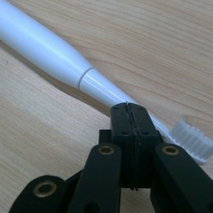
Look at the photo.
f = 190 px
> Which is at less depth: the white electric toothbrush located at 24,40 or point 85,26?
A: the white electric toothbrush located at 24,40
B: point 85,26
A
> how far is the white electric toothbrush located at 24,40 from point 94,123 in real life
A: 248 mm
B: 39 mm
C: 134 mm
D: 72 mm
D
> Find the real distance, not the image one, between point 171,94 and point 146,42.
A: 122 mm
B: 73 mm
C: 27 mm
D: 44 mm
D
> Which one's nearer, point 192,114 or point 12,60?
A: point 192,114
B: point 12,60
A
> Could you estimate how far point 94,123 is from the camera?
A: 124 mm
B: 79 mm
A
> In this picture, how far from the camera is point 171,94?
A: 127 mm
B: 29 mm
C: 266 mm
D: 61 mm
A
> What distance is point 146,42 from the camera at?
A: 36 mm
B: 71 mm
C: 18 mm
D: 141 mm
D
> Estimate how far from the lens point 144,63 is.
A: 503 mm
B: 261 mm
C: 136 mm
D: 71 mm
C
